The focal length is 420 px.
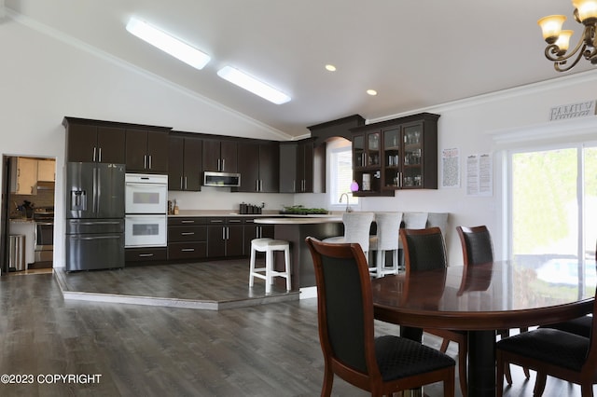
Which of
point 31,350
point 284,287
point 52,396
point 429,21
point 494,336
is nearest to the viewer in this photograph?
point 494,336

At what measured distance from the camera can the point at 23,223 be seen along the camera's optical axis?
7312 mm

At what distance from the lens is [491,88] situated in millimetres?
5250

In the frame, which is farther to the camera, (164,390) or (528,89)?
(528,89)

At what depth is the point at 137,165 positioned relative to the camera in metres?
7.11

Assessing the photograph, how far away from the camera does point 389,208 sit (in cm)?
682

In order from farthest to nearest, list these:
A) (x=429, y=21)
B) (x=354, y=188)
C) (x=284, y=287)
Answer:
(x=354, y=188), (x=284, y=287), (x=429, y=21)

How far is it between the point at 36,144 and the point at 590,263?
7.54 metres

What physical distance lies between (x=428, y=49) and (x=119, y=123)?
494 cm

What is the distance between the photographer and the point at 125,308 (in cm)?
454

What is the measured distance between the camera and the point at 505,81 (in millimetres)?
5012

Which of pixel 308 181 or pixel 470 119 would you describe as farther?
pixel 308 181

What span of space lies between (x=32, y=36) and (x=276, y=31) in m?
4.35

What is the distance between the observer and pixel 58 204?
7.09m

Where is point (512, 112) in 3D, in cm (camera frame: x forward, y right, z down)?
(515, 261, -105)

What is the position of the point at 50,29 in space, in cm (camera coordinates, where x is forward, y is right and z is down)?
(690, -404, -276)

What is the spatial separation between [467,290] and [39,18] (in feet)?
24.5

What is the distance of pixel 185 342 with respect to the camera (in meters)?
3.43

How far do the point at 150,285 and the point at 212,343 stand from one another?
234 cm

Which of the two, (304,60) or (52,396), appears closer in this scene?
(52,396)

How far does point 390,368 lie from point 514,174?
4317 millimetres

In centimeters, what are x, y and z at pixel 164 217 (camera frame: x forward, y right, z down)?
(725, -229, 33)

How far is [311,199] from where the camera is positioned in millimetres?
8883
